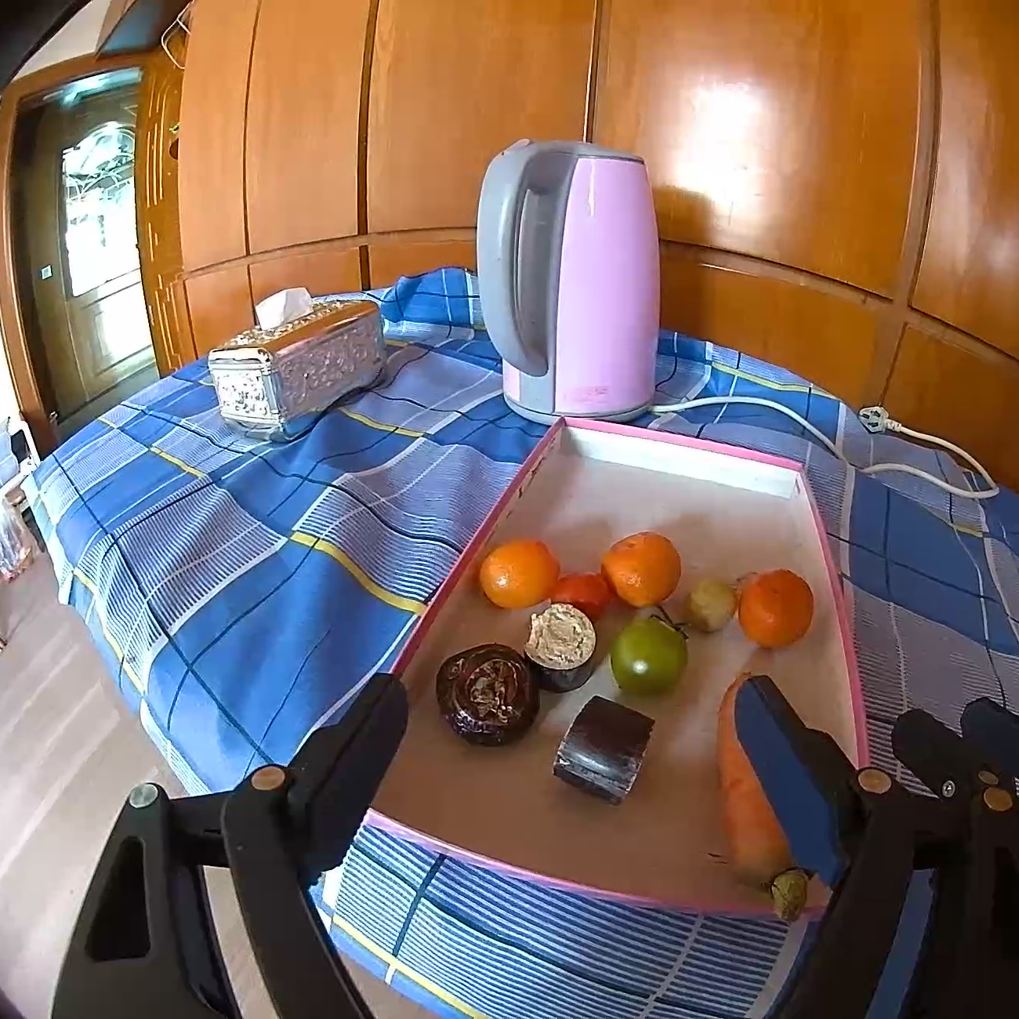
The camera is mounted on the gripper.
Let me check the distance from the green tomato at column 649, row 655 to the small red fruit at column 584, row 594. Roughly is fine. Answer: 45 millimeters
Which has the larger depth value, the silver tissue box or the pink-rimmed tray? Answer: the silver tissue box
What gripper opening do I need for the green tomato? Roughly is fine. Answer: 33 millimeters
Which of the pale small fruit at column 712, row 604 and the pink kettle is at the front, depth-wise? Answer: the pale small fruit
